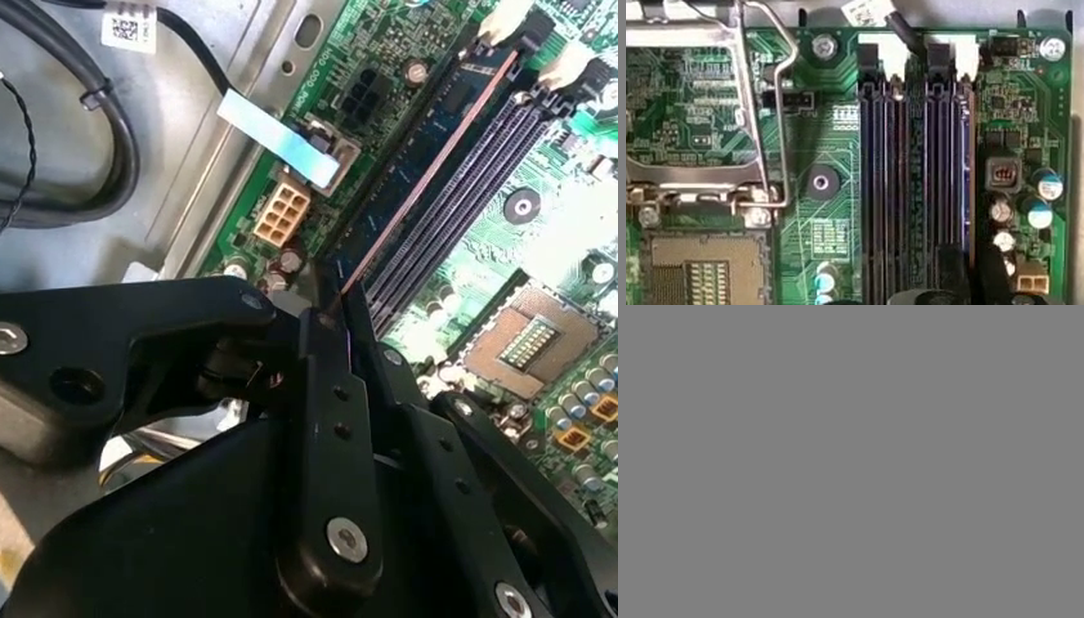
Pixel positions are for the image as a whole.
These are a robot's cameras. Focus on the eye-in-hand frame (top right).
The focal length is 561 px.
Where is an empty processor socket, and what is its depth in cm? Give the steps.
Position in the image: (705, 288)
Opposite edges: (645, 293), (767, 293)
Size in the image = 767 − 645 = 122 px
Physical size ≈ 4.0 cm
Distance = focal length × physical size ÷ size in the image = 561 × 4.0 ÷ 122 = 18.4 cm
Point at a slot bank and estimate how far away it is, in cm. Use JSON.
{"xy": [917, 174], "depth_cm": 16.5}
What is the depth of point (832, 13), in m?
0.183
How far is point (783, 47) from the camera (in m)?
0.170
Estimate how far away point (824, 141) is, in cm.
17.8
